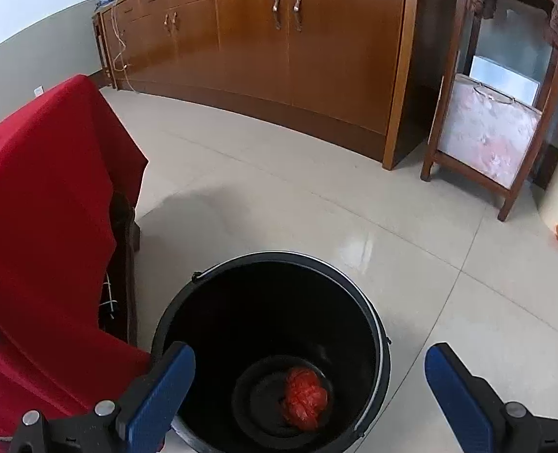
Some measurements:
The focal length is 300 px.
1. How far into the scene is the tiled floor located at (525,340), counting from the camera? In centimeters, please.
45.3 centimeters
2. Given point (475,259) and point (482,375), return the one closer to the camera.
point (482,375)
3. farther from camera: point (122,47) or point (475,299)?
point (122,47)
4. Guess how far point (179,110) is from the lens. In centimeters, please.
143.5 centimeters
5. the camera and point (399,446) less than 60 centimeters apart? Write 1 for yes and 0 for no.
1
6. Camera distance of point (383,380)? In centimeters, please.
23.7 centimeters
